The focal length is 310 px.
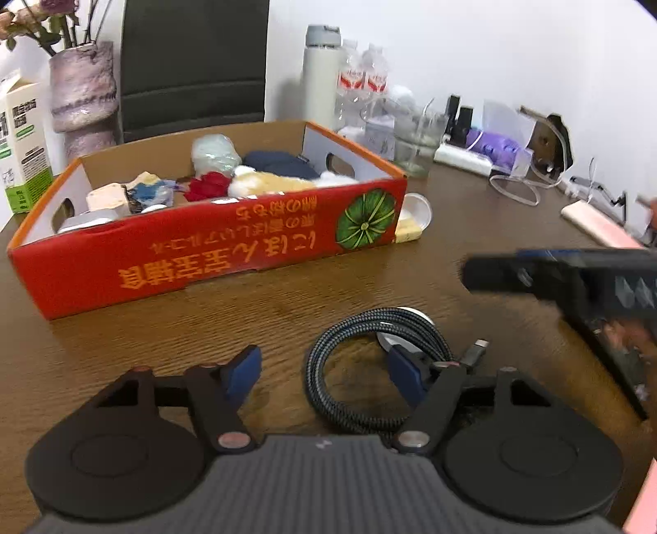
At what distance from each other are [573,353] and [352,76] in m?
0.625

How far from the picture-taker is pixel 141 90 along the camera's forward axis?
36.1 cm

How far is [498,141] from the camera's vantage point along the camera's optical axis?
0.550 meters

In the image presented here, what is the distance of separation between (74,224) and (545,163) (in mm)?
1093

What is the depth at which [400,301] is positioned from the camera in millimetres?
231

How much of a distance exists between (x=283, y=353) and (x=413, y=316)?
0.087m

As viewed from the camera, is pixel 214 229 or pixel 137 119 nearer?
pixel 214 229

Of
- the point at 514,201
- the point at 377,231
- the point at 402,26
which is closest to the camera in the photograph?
the point at 377,231

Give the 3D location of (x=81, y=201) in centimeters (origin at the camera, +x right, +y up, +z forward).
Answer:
(-28.3, 8.6, 26.5)

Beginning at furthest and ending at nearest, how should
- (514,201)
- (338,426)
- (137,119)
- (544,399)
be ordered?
1. (514,201)
2. (137,119)
3. (338,426)
4. (544,399)

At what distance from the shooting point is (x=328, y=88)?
462 millimetres

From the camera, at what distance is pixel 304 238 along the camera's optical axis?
9.21 inches

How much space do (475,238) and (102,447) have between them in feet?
1.198

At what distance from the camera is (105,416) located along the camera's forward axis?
0.056 metres

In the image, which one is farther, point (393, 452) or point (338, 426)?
point (338, 426)

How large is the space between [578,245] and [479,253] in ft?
0.840

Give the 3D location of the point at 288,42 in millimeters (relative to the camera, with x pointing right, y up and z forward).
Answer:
(-75, 478, 493)

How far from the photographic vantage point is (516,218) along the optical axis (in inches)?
15.41

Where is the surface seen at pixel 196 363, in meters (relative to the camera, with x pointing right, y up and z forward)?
(-0.078, -0.054, 0.171)

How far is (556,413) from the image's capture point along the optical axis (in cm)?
5.6

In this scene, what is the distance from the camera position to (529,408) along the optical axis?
0.200 ft

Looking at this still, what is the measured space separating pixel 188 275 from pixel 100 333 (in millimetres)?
81

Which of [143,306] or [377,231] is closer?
[143,306]
